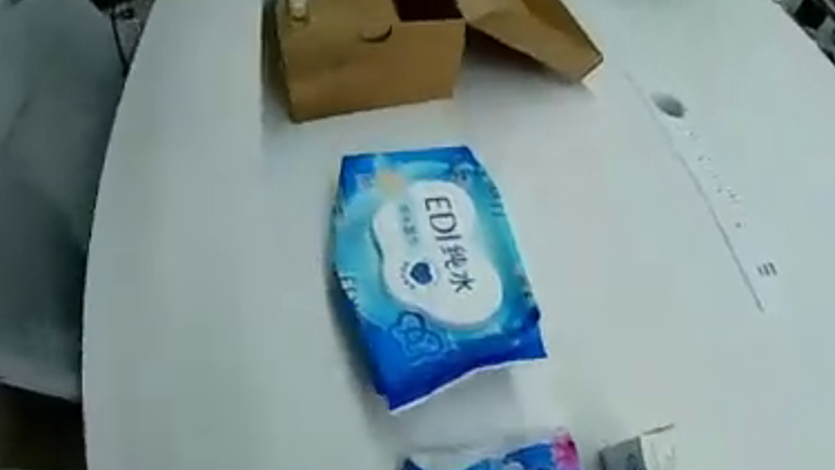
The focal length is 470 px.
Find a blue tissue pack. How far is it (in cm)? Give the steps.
Pixel: (433, 284)
Edges: (344, 292), (511, 235)
Span in pixels = sqrt((511 - 344)^2 + (292 - 235)^2) = 176 px
Actual span: about 11.7 cm
Distance = focal length * actual span / span in pixels = 470 * 11.7 / 176 = 31.2 cm
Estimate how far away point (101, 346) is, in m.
0.281
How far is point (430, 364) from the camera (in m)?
0.266
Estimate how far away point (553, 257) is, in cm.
36.2
